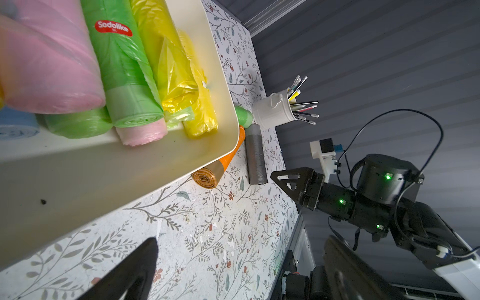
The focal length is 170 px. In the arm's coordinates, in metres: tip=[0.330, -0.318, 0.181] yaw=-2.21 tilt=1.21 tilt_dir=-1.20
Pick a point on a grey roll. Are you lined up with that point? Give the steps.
Grey roll: at (254, 145)
Spot straight below the gripper: (115, 241)
Error right in the picture ≈ 0.238 m
Error up in the picture ≈ 0.194 m
Picture right, in the arm's axes = (cos(yaw), sin(yaw)) = (cos(-2.21), sin(-2.21)) = (-0.597, -0.803)
Picture up, in the arm's axes = (-sin(yaw), cos(yaw)) = (0.803, -0.597)
Move = error right · picture right + error up · picture up = 0.238 · (-0.597, -0.803) + 0.194 · (0.803, -0.597) = (0.014, -0.307) m
New position = tip + move = (0.330, -0.318) + (0.014, -0.307) = (0.344, -0.625) m
Distance to move = √(0.014² + (-0.307)²) = 0.307 m
Lined up (within 0.02 m)? 0.307 ≥ 0.02, so no
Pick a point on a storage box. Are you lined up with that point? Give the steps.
Storage box: at (89, 175)
Spot straight below the gripper: (115, 241)
Error right in the picture ≈ -0.042 m
Error up in the picture ≈ 0.056 m
Picture right, in the arm's axes = (cos(yaw), sin(yaw)) = (cos(-2.21), sin(-2.21)) = (-0.597, -0.803)
Picture up, in the arm's axes = (-sin(yaw), cos(yaw)) = (0.803, -0.597)
Move = error right · picture right + error up · picture up = -0.042 · (-0.597, -0.803) + 0.056 · (0.803, -0.597) = (0.070, 0.000) m
New position = tip + move = (0.330, -0.318) + (0.070, 0.000) = (0.400, -0.318) m
Distance to move = √(0.070² + 0.000²) = 0.070 m
Lined up (within 0.02 m)? 0.070 ≥ 0.02, so no
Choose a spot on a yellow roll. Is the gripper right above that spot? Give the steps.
Yellow roll: at (204, 124)
Spot straight below the gripper: (115, 241)
Error right in the picture ≈ 0.061 m
Error up in the picture ≈ 0.153 m
Picture right, in the arm's axes = (cos(yaw), sin(yaw)) = (cos(-2.21), sin(-2.21)) = (-0.597, -0.803)
Picture up, in the arm's axes = (-sin(yaw), cos(yaw)) = (0.803, -0.597)
Move = error right · picture right + error up · picture up = 0.061 · (-0.597, -0.803) + 0.153 · (0.803, -0.597) = (0.086, -0.140) m
New position = tip + move = (0.330, -0.318) + (0.086, -0.140) = (0.416, -0.458) m
Distance to move = √(0.086² + (-0.140)²) = 0.164 m
Lined up (within 0.02 m)? 0.164 ≥ 0.02, so no
